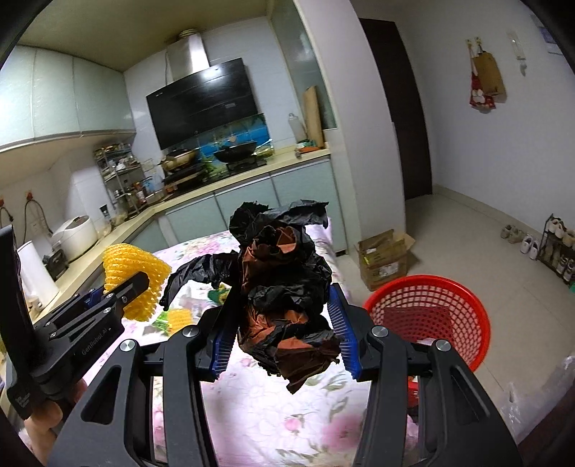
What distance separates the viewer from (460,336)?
0.25m

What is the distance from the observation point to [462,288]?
0.866 feet

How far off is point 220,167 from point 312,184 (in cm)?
85.9

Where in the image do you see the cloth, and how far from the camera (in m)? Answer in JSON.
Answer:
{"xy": [251, 405], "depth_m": 0.199}

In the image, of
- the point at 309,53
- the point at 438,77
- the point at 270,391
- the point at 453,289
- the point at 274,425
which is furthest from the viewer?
the point at 438,77

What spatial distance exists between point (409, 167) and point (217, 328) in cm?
244.0

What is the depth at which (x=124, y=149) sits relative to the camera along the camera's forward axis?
53.66 inches

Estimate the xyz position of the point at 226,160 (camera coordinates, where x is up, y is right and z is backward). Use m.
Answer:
(0.521, -0.404, -1.419)

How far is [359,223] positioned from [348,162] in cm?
35.1

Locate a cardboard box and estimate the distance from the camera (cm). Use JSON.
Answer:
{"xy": [385, 258], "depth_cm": 112.9}

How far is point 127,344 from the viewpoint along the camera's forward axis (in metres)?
0.06

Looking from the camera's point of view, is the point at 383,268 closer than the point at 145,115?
Yes

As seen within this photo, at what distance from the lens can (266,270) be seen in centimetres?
9.2

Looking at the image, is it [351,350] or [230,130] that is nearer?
[351,350]

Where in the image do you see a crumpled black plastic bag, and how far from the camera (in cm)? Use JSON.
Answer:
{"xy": [283, 280], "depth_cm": 9.1}

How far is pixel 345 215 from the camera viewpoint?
4.595ft

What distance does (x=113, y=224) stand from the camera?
1.15 metres

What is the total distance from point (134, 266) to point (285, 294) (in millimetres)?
155

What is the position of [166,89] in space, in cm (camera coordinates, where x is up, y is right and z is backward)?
(117.2, -95.6, -128.4)

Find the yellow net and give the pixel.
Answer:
(133, 258)

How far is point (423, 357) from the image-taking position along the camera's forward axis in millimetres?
59
